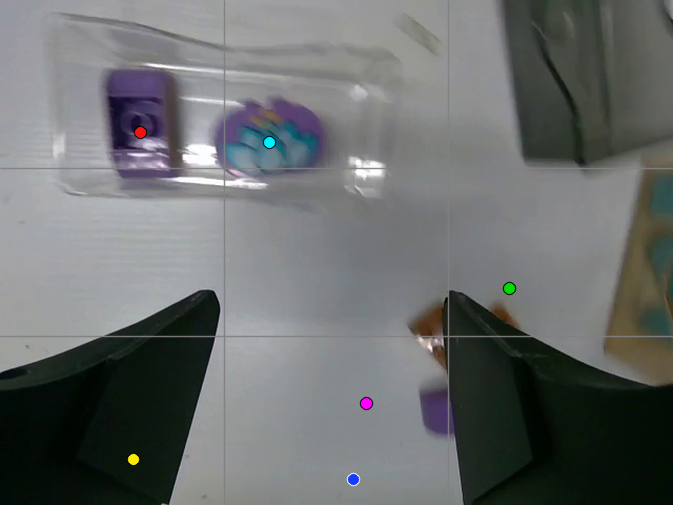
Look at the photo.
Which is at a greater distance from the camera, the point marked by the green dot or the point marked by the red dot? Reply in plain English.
I'd go with the point marked by the green dot.
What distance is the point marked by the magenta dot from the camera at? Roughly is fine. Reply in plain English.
31 cm from the camera.
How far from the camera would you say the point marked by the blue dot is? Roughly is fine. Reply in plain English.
About 33 cm from the camera.
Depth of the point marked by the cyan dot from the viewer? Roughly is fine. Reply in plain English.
23 cm from the camera.
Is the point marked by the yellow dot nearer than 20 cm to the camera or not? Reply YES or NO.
YES
